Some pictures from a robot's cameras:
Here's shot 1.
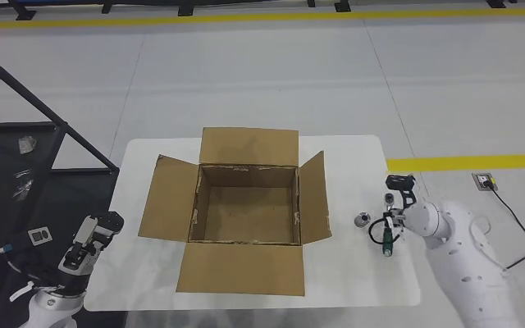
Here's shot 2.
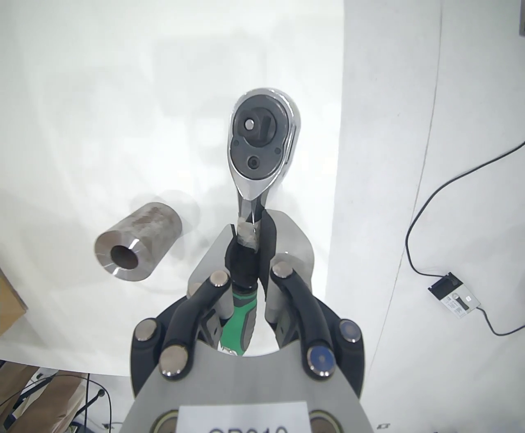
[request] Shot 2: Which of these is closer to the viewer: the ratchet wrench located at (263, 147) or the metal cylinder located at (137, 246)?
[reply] The ratchet wrench.
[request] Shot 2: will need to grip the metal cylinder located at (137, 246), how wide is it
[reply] 4 centimeters.
